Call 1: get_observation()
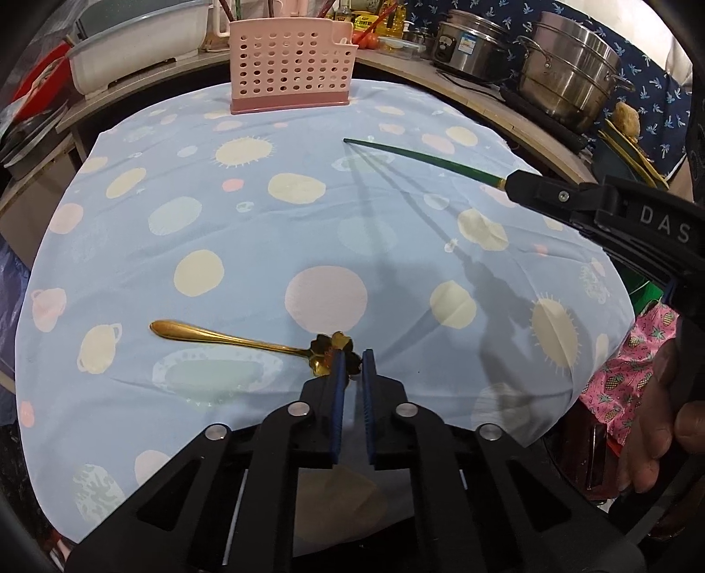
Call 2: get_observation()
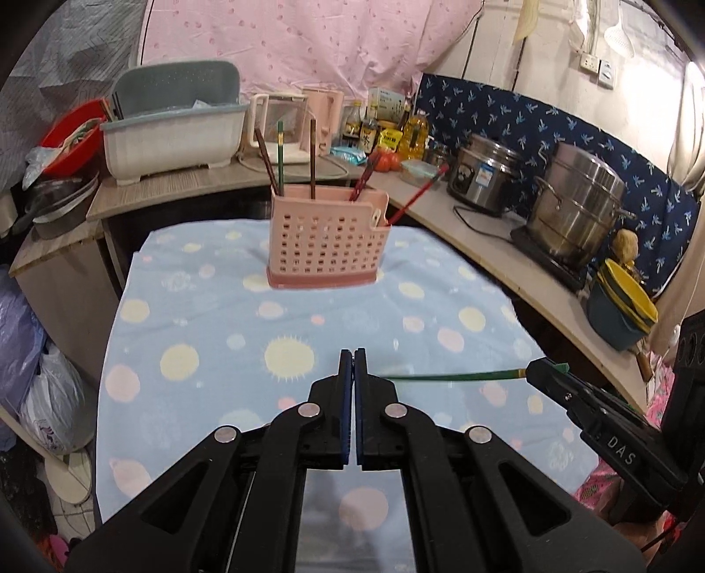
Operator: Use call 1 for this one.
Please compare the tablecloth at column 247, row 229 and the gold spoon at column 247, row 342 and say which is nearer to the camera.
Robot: the gold spoon
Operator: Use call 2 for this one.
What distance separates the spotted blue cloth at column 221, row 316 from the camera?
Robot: approx. 33.7 cm
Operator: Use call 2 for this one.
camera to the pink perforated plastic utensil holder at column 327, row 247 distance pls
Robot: approx. 39.1 cm
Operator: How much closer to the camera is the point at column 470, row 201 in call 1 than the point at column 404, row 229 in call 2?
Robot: 44.8 cm
